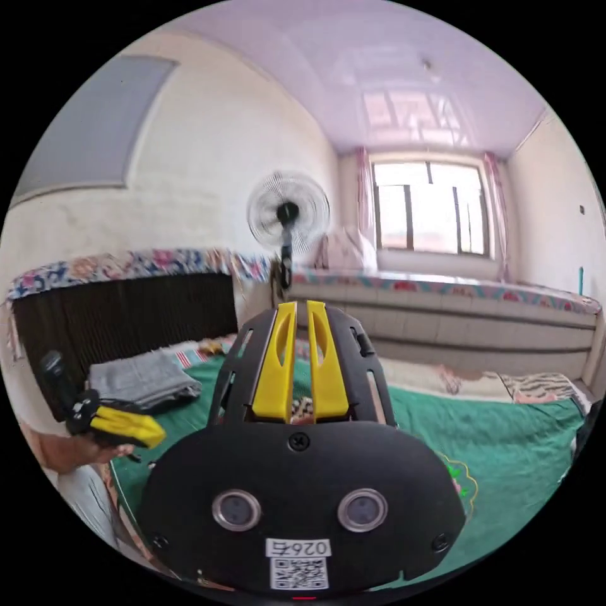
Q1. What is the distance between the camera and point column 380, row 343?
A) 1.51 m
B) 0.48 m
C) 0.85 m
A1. A

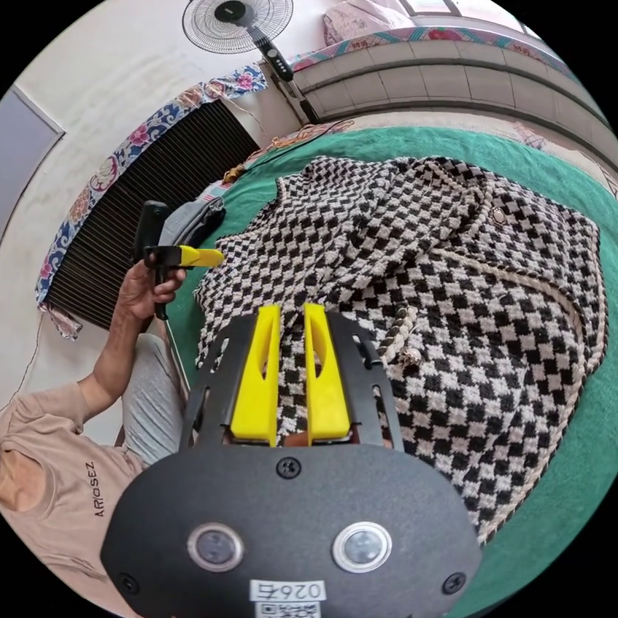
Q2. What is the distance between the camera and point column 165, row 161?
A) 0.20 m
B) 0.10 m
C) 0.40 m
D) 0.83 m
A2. D

